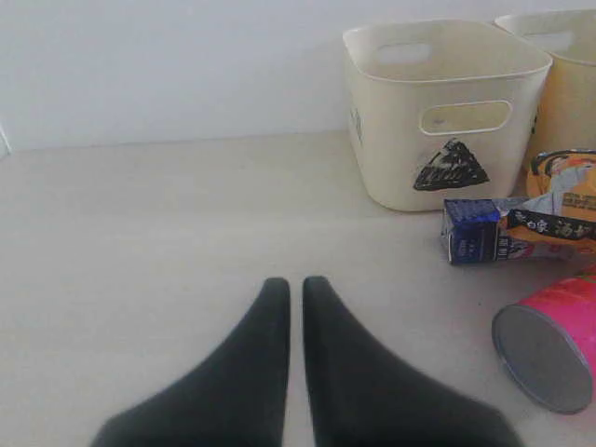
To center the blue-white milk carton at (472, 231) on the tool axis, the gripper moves 14.5 centimetres to the right and 8.5 centimetres down.
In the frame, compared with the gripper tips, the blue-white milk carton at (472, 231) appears higher.
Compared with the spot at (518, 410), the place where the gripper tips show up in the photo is higher.
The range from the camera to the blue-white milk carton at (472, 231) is 38.3 centimetres.
